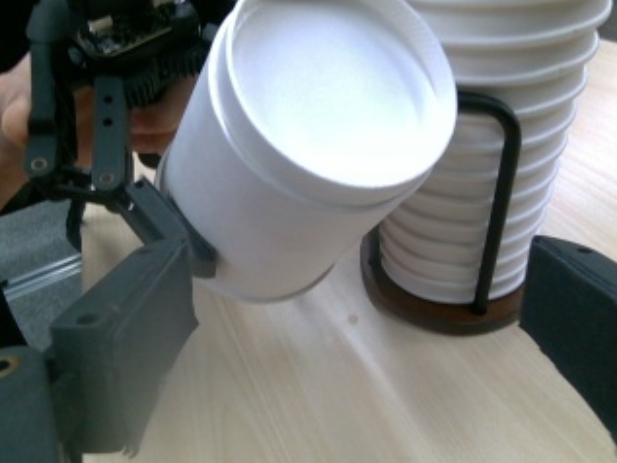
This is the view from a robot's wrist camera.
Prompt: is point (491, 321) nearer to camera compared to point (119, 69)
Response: no

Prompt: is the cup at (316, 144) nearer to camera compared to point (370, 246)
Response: yes

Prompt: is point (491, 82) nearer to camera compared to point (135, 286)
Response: no

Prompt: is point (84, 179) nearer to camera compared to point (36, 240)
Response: yes

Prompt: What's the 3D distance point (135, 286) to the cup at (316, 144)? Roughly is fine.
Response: 5 centimeters

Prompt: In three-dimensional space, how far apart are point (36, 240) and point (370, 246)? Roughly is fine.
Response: 125 centimeters

